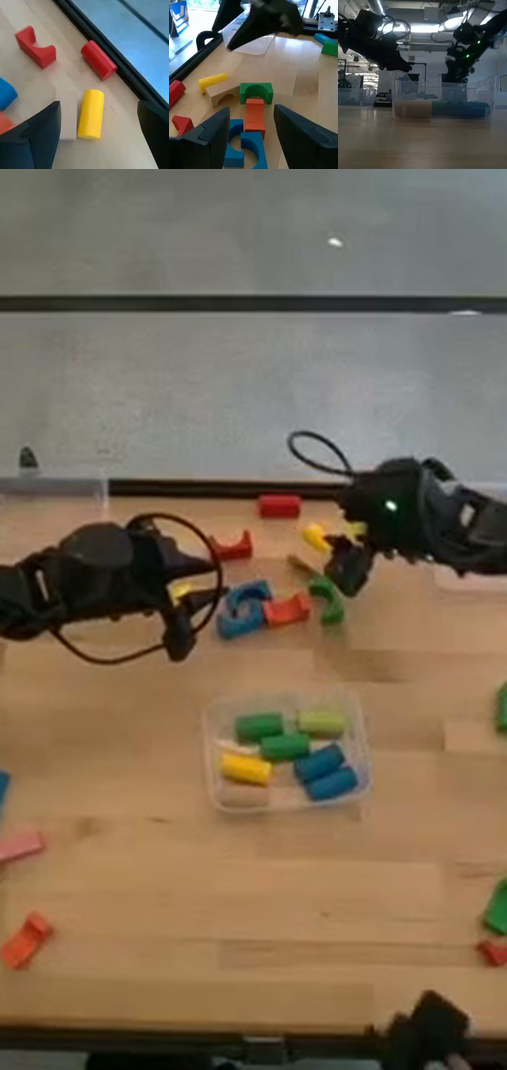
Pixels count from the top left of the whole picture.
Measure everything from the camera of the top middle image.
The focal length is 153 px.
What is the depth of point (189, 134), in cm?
6.2
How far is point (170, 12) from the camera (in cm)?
239.3
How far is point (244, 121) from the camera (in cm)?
26.6
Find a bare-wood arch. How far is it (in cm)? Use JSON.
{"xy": [223, 94], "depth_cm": 28.7}
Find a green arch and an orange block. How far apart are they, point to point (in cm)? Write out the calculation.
Green arch: at (256, 91), depth ≈ 30.0 cm
Orange block: at (255, 115), depth ≈ 25.6 cm
Difference in the image plane ≈ 3.9 cm
Depth difference = 30.0 − 25.6 = 4.4 cm
Distance = √(difference in the image plane² + depth difference²) = √(3.9² + 4.4²) = 5.9 cm
